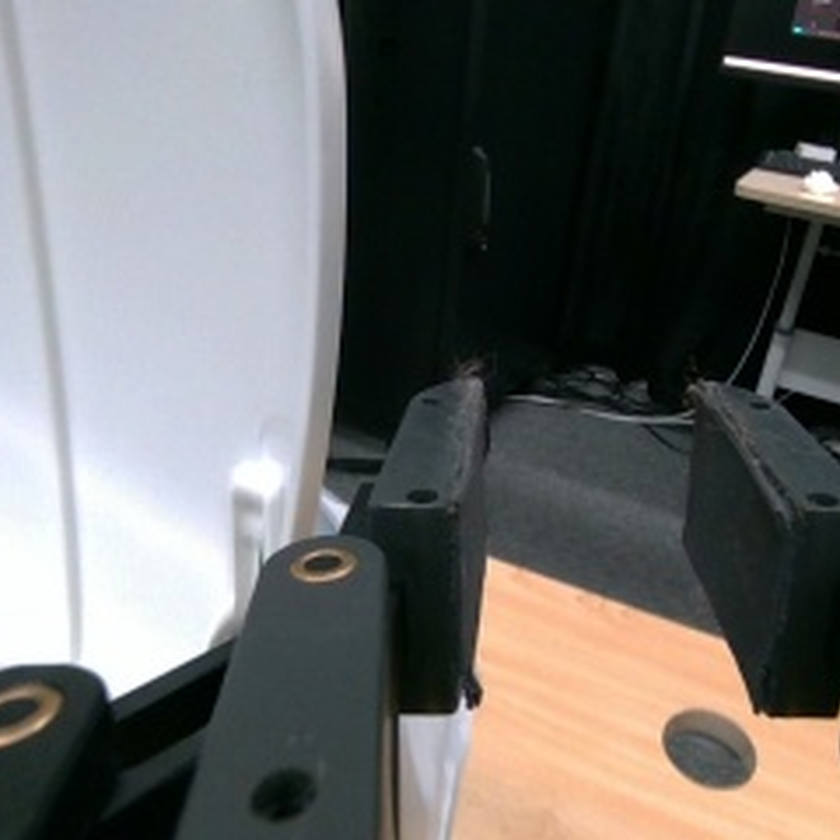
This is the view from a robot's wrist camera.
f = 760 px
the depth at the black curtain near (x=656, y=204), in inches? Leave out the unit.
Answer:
76.1
